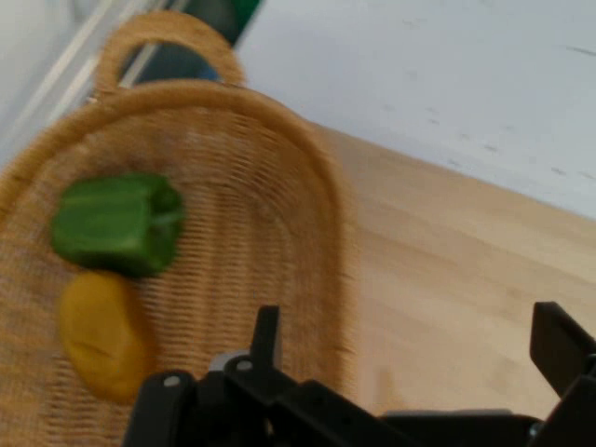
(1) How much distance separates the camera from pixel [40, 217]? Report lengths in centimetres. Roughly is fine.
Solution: 40cm
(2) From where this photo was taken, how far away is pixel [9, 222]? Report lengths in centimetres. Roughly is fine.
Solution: 39cm
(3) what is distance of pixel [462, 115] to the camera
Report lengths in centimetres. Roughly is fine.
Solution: 47cm
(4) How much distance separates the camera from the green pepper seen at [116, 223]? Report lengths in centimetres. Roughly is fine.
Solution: 37cm
